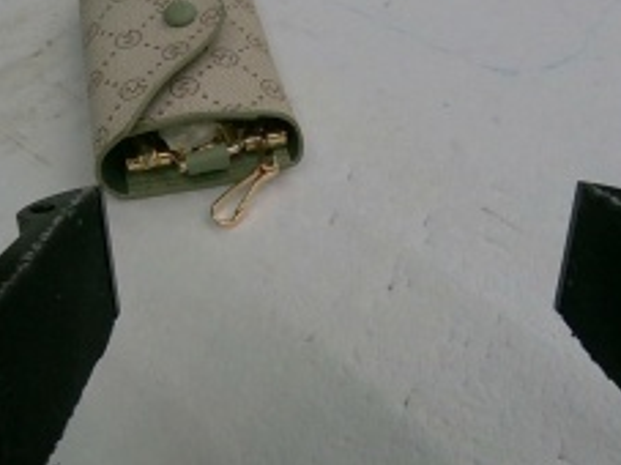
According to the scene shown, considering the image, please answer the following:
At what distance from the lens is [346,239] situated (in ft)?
0.57

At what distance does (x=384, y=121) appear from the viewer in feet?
0.68

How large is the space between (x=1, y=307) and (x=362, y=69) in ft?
0.58

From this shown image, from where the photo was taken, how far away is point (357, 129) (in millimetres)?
204

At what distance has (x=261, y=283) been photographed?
16.3cm

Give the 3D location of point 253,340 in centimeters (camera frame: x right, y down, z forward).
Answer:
(-1.5, 2.8, 15.3)

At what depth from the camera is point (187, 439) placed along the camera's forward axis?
0.444ft

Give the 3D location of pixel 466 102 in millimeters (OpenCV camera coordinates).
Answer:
(56, -47, 217)

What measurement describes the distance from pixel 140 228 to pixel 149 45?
5.6 centimetres

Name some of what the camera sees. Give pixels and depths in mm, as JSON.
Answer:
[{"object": "key pouch", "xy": [179, 64], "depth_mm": 169}]

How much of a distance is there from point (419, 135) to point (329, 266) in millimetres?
64

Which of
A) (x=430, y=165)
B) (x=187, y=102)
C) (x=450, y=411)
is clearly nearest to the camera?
(x=450, y=411)

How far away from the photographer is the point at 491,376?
151mm

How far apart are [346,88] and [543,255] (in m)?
0.09

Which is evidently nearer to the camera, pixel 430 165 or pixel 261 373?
pixel 261 373

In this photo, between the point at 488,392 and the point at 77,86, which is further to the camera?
the point at 77,86

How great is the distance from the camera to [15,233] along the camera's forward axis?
16.5 centimetres

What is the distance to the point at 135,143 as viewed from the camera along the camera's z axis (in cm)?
17.2
